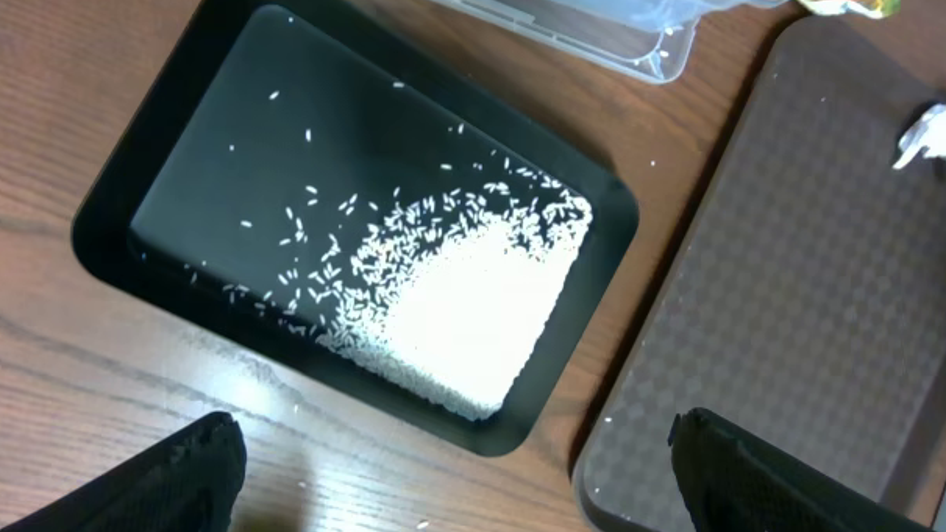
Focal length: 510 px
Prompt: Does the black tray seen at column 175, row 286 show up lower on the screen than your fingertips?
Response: no

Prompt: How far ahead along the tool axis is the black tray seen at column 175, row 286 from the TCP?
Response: 18.5 centimeters

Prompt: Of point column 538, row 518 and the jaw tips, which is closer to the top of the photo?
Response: the jaw tips

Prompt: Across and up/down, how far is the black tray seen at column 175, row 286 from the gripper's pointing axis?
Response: left: 16.2 centimeters / down: 7.1 centimeters

